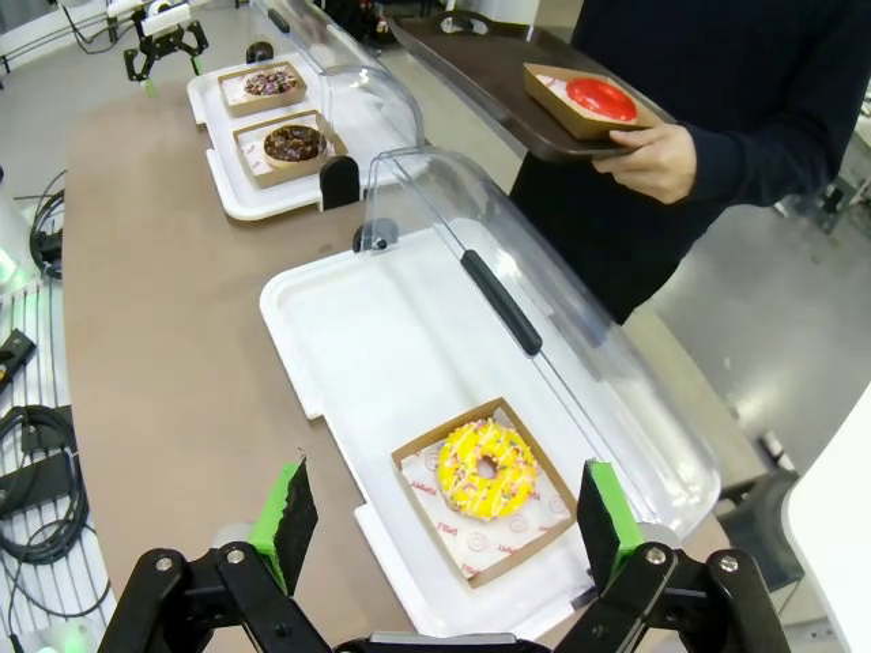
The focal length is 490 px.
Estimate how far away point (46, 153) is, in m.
1.809
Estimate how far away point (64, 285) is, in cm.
52.4
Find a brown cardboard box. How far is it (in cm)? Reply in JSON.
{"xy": [485, 411], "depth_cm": 47.5}
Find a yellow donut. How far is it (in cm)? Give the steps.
Pixel: (479, 497)
Endpoints: (442, 448), (531, 493)
Span in pixels = √((531 − 442)² + (493 − 448)²) = 100 px
True span ≈ 9.3 cm
Depth = focal length × true span ÷ span in pixels = 490 × 9.3 ÷ 100 = 45.6 cm
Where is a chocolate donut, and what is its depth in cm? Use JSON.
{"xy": [294, 143], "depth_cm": 66.9}
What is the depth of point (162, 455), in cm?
43.4
